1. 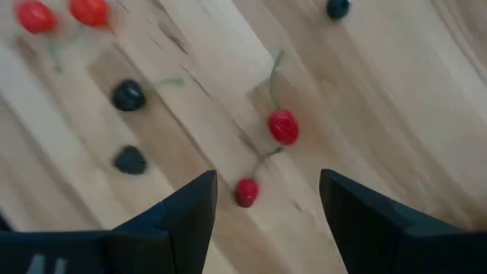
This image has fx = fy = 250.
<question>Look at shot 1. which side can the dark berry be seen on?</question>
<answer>left</answer>
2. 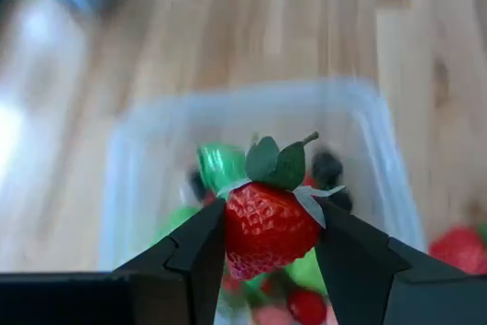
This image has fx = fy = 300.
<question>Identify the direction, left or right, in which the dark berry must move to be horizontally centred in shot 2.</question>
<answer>left</answer>
